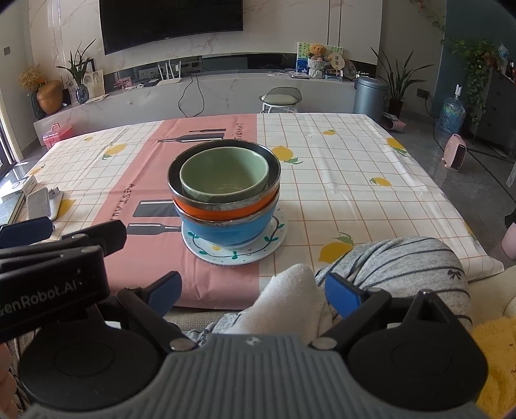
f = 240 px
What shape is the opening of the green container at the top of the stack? Its opening is round.
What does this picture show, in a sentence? It shows a robot gripper's view of a table set with a stack of colourful bowls, in a room with plants and a wall-mounted screen.
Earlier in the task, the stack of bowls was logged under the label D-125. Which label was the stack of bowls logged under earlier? D-125
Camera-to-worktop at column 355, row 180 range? About 0.442m
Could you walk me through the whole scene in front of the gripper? A table with a checked, fruit-patterned covering and a pink strip holds a stack of nested bowls on a plate, with bunched-up fabric at the near edge. Behind it is a living space with a long low counter, potted plants, a stool and a dark screen on a pale wall. Black gripper parts fill the bottom and left of the view.
